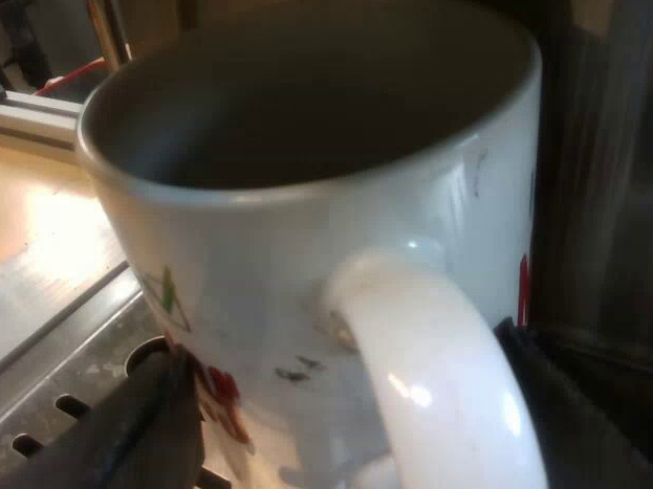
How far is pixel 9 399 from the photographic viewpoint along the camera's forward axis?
20.0 cm

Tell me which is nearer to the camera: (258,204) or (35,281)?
(258,204)

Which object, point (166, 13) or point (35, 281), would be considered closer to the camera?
point (166, 13)

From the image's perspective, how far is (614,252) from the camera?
0.513ft

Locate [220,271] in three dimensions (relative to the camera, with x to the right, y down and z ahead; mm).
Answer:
(-15, 4, 93)

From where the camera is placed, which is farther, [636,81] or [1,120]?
[1,120]

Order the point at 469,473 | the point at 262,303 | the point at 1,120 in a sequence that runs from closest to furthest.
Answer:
1. the point at 469,473
2. the point at 262,303
3. the point at 1,120

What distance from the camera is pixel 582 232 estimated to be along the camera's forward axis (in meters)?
0.157

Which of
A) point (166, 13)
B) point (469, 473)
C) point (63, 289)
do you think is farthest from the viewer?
point (63, 289)

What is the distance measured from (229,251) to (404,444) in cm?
3.5

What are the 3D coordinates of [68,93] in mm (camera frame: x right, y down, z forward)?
(-202, -119, 514)

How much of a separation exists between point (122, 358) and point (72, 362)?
1.7 centimetres

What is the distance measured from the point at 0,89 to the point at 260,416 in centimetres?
45.5

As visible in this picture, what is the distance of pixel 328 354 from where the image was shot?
0.330 ft

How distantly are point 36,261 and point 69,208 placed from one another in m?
0.133

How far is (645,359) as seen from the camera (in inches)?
6.58

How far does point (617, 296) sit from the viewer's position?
16.3 cm

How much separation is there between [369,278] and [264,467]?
0.203 feet

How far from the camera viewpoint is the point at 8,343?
0.227 metres

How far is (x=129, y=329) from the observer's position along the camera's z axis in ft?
0.703

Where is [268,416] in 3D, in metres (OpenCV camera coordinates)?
(-0.010, 0.031, 0.114)

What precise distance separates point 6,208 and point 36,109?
3.66 inches

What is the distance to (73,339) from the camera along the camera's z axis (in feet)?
0.713
